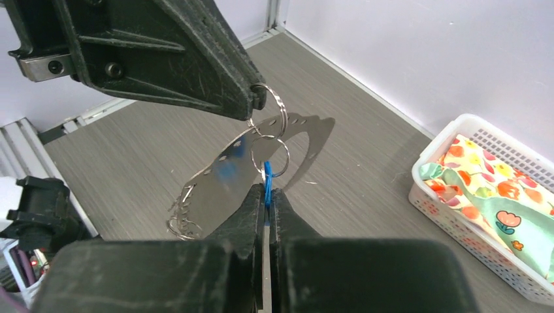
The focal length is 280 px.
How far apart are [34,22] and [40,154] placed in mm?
588

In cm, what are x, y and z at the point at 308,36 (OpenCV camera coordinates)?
(10.9, -38.2, 87.2)

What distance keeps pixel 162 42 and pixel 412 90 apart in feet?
2.395

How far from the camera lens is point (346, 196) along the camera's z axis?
1.952 feet

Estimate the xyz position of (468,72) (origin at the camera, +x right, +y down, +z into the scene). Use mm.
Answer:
(418, -188, 601)

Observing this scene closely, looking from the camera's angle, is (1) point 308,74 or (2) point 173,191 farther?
(1) point 308,74

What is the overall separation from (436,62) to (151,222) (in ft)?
2.279

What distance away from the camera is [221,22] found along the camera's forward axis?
116 mm

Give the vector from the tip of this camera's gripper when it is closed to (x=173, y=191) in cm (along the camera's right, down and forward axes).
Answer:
(-19.5, 4.4, 40.9)

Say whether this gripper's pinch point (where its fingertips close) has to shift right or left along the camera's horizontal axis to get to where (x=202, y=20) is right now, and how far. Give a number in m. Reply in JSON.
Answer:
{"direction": "left", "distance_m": 0.025}

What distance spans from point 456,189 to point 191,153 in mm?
507

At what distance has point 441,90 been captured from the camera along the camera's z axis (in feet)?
2.166

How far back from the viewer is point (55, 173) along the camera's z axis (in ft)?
1.806

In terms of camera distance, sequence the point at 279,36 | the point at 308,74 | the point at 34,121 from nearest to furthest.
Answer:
the point at 34,121, the point at 308,74, the point at 279,36

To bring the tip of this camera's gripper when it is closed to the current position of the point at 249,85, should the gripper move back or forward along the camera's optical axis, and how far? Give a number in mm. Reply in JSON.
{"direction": "back", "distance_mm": 36}

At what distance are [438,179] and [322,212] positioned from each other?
0.723 ft

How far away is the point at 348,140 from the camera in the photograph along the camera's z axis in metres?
0.680

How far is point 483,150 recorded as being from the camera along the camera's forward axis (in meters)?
0.622

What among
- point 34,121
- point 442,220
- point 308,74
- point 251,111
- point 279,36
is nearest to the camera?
point 251,111

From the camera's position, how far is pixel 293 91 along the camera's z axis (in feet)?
2.459

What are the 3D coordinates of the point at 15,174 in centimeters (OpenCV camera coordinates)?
(-50.0, 2.8, 54.1)

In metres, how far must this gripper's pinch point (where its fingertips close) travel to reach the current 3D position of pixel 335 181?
0.484

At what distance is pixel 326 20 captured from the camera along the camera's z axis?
2.591 ft

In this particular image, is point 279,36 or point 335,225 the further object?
point 279,36

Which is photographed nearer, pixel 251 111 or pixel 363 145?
pixel 251 111

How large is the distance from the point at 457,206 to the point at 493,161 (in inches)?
9.71

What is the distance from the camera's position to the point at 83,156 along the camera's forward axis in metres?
0.579
